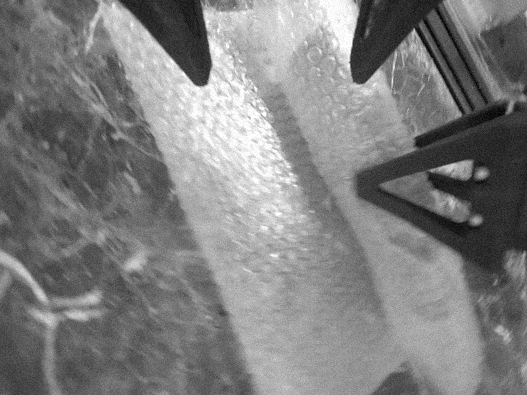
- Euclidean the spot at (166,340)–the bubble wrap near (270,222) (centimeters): 9.6
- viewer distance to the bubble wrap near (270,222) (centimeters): 16.9
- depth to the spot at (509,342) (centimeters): 21.7
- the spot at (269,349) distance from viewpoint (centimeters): 15.8
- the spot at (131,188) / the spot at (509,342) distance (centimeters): 38.7
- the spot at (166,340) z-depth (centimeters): 14.4
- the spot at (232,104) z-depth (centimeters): 17.3
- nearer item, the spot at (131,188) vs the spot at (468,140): spot at (468,140)
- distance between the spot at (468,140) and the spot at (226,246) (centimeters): 14.6
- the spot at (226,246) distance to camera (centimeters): 15.9
